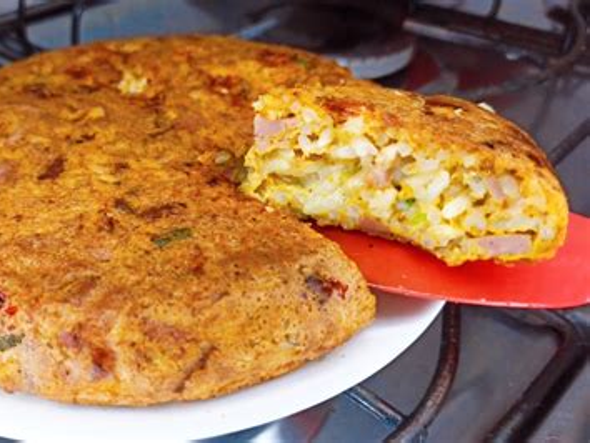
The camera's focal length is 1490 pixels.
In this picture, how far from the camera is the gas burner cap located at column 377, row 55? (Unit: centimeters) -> ~100.2cm
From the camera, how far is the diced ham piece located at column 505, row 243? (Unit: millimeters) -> ~655mm
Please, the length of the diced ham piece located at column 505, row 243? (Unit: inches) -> ~0.9in
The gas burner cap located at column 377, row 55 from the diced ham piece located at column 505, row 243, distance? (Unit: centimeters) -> ~36.8cm
